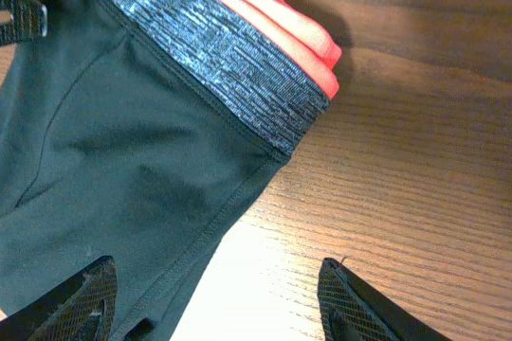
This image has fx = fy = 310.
1. Which way should you move, and how far in each direction, so you point directly at the waistband at <238, 64>? [cm] A rough figure will do.
I'd say 1 cm right and 6 cm up.
2. Check whether the garment at <65, 170> sits less than 7.1 cm away from the jaw tips. Write 1 for yes and 0 for no.
0
3. how far in front of the tool tip is the waistband at <238, 64>, along the approach
[cm] A rough figure will do.
Approximately 9 cm.
